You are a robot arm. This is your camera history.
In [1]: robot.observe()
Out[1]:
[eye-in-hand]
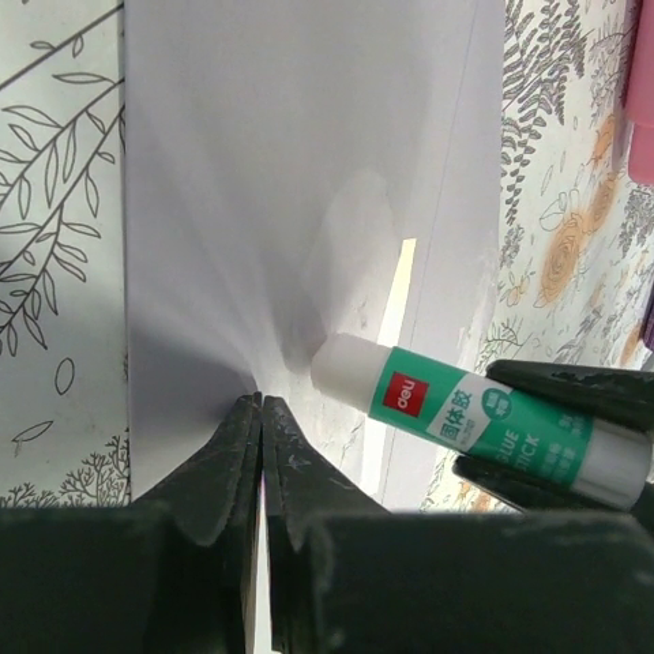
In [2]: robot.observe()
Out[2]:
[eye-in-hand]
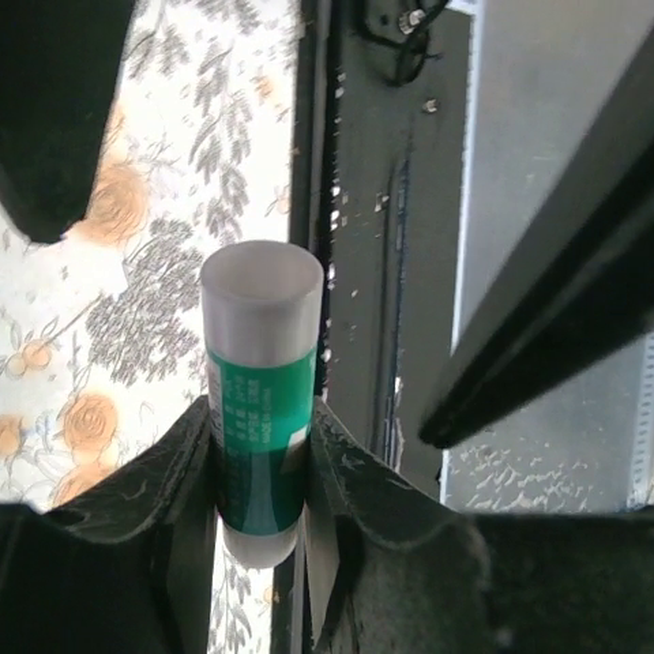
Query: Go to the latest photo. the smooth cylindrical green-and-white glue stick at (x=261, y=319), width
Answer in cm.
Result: The width of the smooth cylindrical green-and-white glue stick at (x=261, y=319) is 1.8 centimeters.
